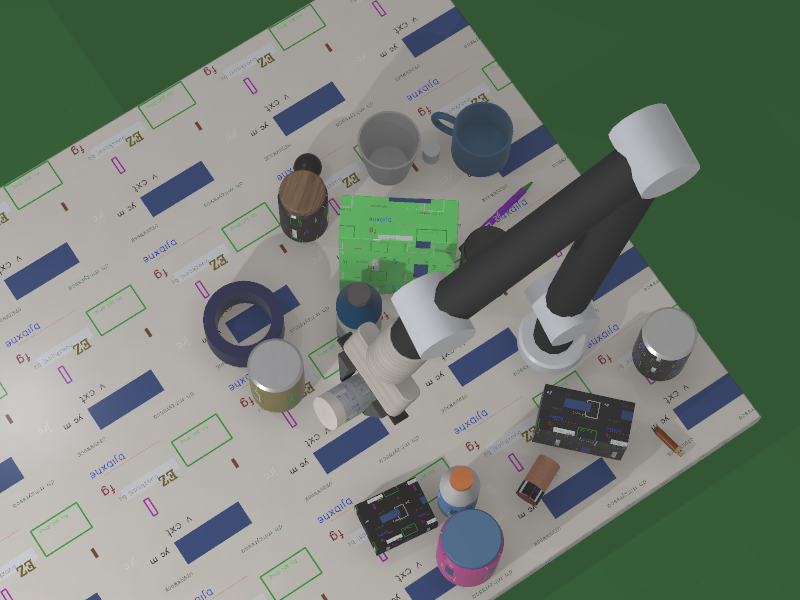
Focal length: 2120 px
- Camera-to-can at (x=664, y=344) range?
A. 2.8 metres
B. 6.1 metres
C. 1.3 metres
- A
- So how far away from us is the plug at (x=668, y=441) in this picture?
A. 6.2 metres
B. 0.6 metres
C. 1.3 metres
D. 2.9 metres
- D
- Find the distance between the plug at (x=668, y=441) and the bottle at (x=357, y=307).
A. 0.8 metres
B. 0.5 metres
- B
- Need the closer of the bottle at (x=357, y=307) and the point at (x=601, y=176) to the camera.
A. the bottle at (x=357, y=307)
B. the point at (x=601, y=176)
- B
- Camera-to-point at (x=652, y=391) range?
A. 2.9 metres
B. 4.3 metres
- A
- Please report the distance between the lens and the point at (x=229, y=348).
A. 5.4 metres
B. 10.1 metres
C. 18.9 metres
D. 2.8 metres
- D
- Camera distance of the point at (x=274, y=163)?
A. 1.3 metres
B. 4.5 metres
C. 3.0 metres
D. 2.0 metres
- C
